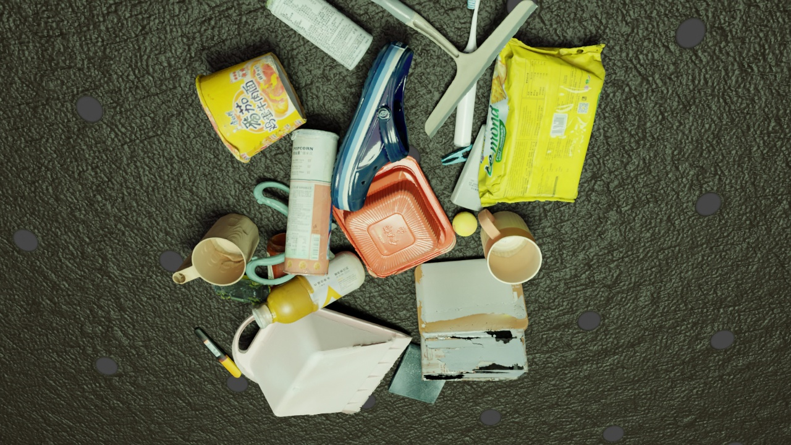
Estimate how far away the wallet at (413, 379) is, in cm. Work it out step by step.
Edge pixels: (418, 344), (395, 394)
True size ≈ 10.3 cm
Size in pixels = √((418 − 395)² + (394 − 344)²) = 55 px
Focal length ≈ 570 px
Depth = focal length × true size / size in pixels = 570 × 10.3 / 55 = 106.7 cm
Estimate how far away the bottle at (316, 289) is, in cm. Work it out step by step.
Edge pixels: (255, 320), (362, 263)
True size ≈ 19.6 cm
Size in pixels = √((362 − 255)² + (320 − 263)²) = 121 px
Depth = focal length × true size / size in pixels = 570 × 19.6 / 121 = 92.3 cm
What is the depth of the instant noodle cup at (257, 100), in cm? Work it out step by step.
Edge pixels: (199, 75), (246, 162)
True size ≈ 14.2 cm
Size in pixels = √((246 − 199)² + (162 − 75)²) = 99 px
Depth = focal length × true size / size in pixels = 570 × 14.2 / 99 = 81.8 cm
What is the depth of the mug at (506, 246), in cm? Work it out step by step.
Edge pixels: (510, 211), (510, 284)
True size ≈ 11.6 cm
Size in pixels = 284 − 211 = 73 px
Depth = focal length × true size / size in pixels = 570 × 11.6 / 73 = 90.6 cm
